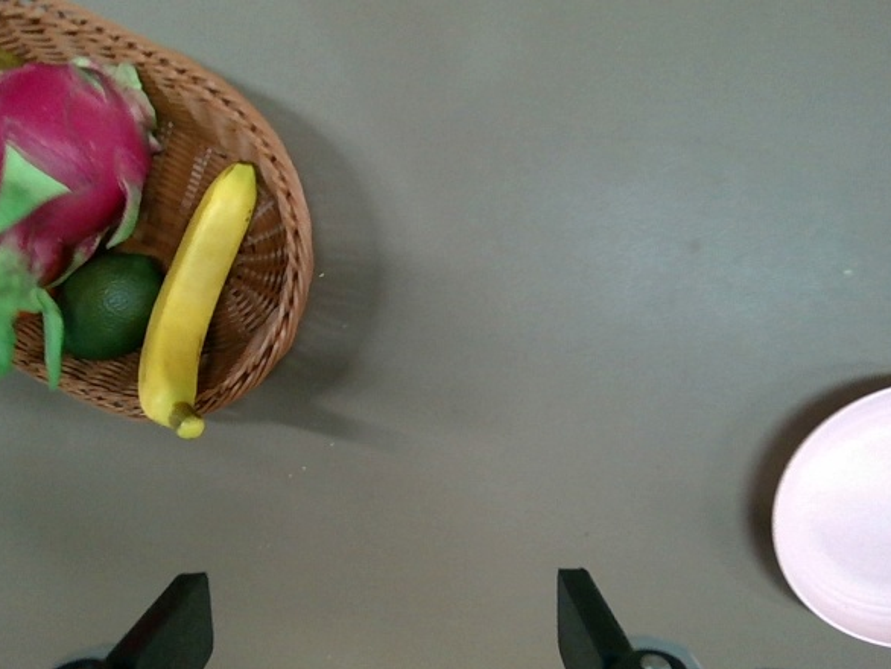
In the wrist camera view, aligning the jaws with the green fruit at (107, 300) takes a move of 0.203 m left and 0.078 m up.
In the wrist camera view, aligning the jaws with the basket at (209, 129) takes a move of 0.138 m left and 0.198 m up.
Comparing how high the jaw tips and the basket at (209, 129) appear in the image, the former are lower.
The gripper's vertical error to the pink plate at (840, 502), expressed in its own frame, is 0.067 m down.
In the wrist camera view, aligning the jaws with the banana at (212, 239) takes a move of 0.132 m left and 0.119 m up.
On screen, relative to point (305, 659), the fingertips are higher.
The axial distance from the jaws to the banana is 0.258 m.
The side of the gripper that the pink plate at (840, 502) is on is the right.
